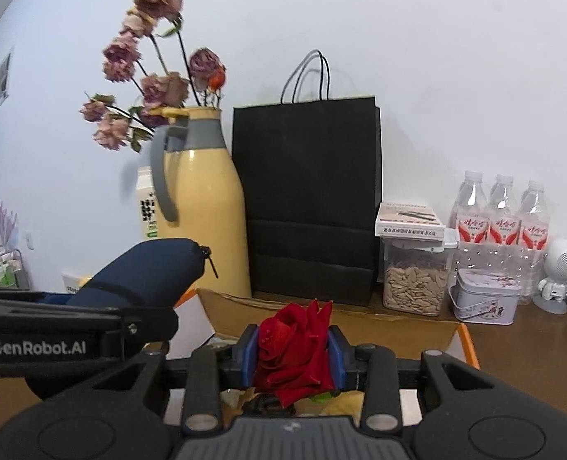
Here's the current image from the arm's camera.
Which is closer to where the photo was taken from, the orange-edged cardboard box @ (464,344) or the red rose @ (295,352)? Looking at the orange-edged cardboard box @ (464,344) and the red rose @ (295,352), the camera sits closer to the red rose.
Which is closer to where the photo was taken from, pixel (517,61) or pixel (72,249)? Looking at pixel (517,61) and pixel (72,249), the camera sits closer to pixel (517,61).
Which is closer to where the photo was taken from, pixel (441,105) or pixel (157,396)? Looking at pixel (441,105) and pixel (157,396), the camera sits closer to pixel (157,396).
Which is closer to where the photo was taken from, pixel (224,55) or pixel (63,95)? Looking at pixel (224,55) and pixel (63,95), the camera sits closer to pixel (224,55).
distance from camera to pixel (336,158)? The distance from the camera to pixel (336,158) is 45.1 centimetres.
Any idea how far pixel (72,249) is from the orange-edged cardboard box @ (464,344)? The 3D distance between pixel (72,249) and the orange-edged cardboard box @ (464,344) comes to 124.8 centimetres.
